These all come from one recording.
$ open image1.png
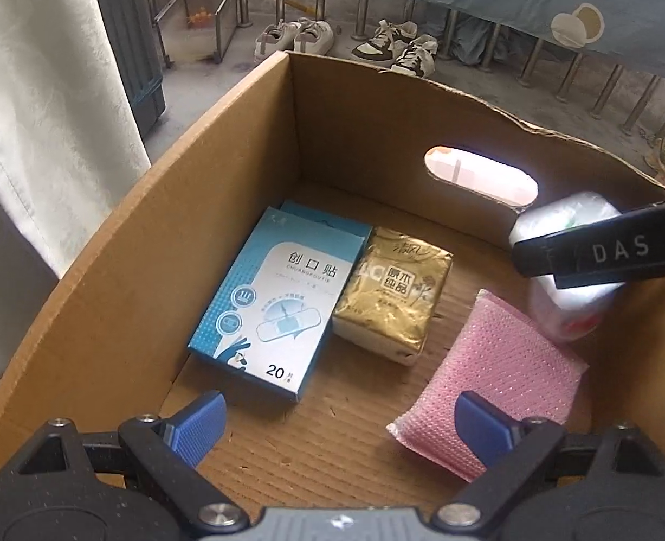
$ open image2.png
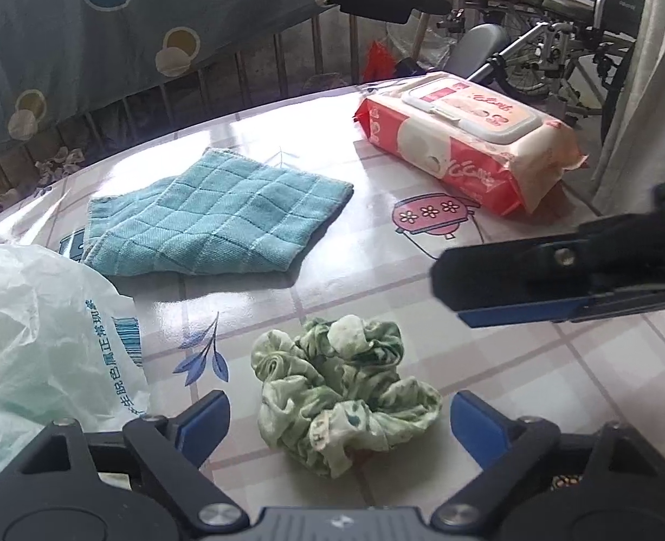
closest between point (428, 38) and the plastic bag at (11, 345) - The plastic bag at (11, 345)
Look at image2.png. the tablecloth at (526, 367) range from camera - 213 mm
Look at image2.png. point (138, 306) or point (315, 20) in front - Point (138, 306)
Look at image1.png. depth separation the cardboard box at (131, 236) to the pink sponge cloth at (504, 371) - 51 mm
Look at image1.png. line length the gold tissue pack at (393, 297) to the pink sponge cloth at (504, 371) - 79 mm
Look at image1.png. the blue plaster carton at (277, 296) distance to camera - 236 mm
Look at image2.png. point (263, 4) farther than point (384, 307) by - 880 mm
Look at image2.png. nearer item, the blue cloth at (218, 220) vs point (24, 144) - The blue cloth at (218, 220)
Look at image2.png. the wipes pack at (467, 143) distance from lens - 285 mm
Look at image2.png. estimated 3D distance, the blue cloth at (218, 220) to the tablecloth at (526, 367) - 229 mm
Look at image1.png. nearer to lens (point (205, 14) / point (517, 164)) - Point (517, 164)
